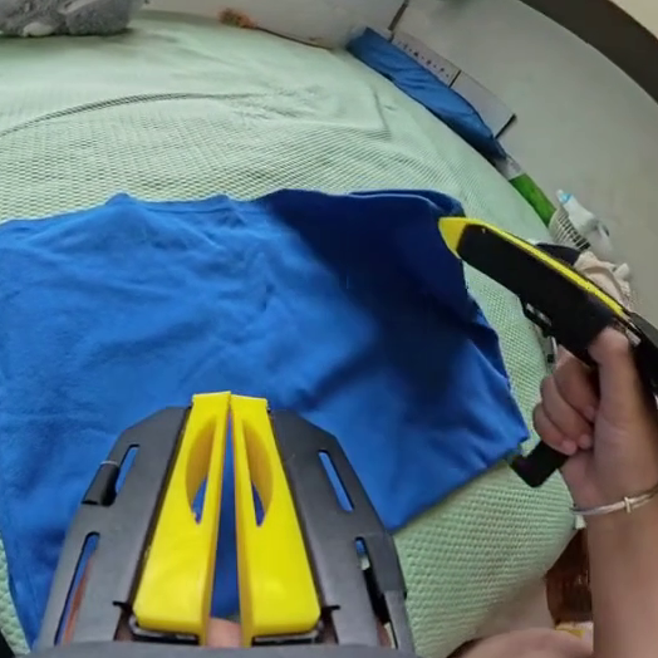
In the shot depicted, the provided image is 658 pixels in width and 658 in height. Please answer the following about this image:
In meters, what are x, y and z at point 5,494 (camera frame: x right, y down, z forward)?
(-0.157, 0.075, 0.109)

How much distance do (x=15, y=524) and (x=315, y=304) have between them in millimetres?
254

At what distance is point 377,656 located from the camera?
43 millimetres

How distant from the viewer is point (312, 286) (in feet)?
0.966

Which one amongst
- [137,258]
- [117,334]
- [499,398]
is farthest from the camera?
[499,398]

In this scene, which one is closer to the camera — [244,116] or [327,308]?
[327,308]

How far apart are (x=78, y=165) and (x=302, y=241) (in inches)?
8.69

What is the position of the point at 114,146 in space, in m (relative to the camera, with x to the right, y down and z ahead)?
(-0.198, -0.200, 0.298)

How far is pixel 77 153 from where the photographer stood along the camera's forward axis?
27.0cm

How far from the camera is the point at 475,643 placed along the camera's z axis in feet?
0.749

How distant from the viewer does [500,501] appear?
11.09 inches

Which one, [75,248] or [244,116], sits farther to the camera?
[244,116]

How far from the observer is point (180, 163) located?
32.0 cm

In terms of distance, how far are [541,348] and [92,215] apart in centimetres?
53.8

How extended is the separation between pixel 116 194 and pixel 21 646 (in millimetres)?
330

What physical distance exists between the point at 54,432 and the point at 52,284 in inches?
4.03

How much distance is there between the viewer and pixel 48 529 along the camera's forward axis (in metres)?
0.116

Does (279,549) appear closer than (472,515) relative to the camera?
Yes

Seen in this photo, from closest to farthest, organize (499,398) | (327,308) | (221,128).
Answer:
(327,308), (499,398), (221,128)

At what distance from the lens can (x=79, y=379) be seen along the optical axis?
0.550 feet

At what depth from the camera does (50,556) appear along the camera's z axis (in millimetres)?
108

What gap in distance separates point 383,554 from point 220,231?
27.4 cm

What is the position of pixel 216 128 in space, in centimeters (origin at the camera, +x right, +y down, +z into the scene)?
(-12.0, -25.3, 39.5)
